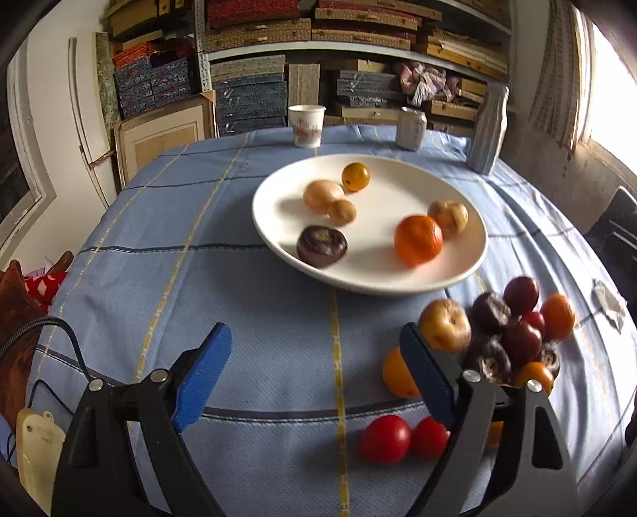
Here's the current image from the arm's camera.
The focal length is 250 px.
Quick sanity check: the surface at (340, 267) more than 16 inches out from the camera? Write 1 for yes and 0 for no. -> 0
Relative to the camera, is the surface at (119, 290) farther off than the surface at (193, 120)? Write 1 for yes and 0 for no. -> 0
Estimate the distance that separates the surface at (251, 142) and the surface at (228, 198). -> 10 inches
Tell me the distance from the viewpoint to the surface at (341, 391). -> 6 inches
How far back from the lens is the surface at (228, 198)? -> 12 inches
